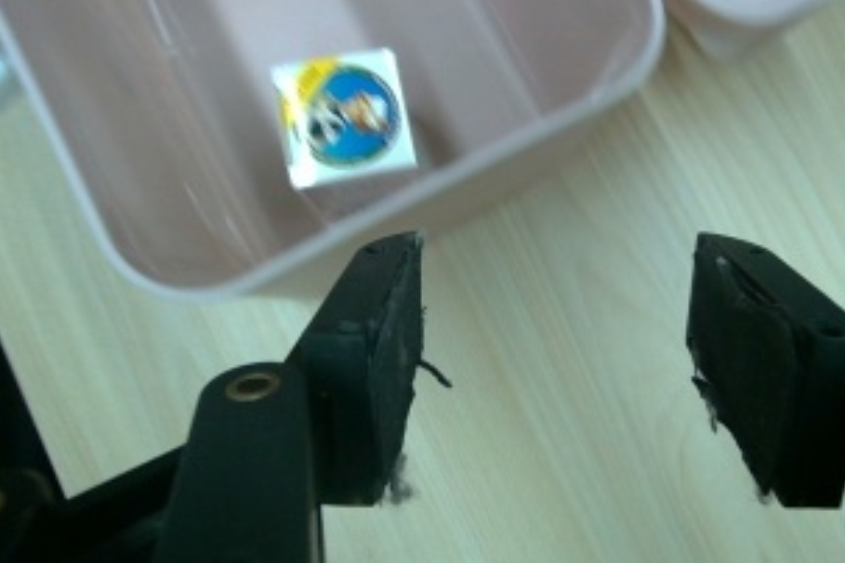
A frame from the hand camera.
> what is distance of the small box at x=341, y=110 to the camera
That's 9.4in.
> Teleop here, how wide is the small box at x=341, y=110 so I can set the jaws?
I'd put it at 1.9in.
